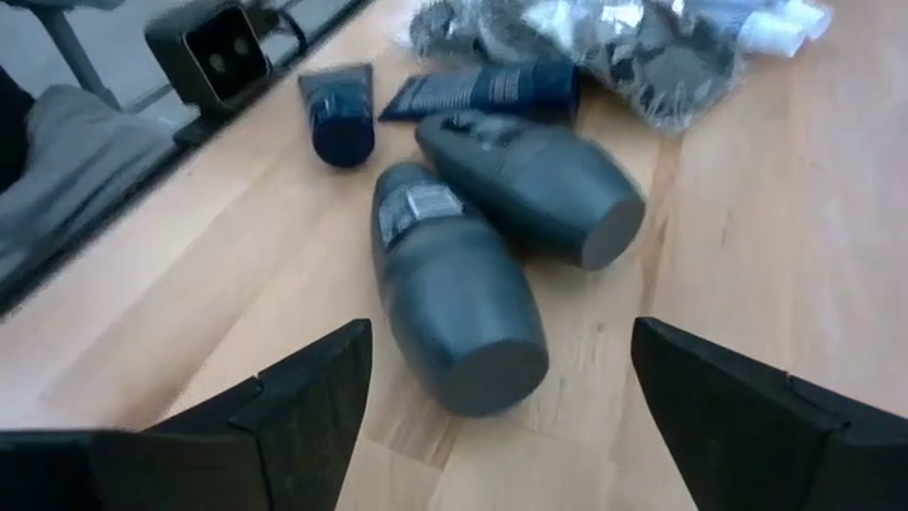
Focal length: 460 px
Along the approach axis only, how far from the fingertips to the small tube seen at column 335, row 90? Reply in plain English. To be level with the small tube seen at column 335, row 90, the gripper must still advance 14.4cm.
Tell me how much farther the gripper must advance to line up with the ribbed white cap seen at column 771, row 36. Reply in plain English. Along where the gripper points, the separation between its tips and the ribbed white cap seen at column 771, row 36 is 17.8cm.
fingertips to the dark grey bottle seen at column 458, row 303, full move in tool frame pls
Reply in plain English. For the tool tip to get to the dark grey bottle seen at column 458, row 303, move it 1.0cm left, 0.0cm up and 1.7cm forward.
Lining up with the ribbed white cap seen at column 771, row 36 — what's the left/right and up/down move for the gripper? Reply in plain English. Aiming the tool tip at the ribbed white cap seen at column 771, row 36 without moving forward requires 16.0cm right and 8.2cm up.
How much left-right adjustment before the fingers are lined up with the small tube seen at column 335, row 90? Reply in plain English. Lining my fingers up with the small tube seen at column 335, row 90 takes a sideways move of 7.1cm left.
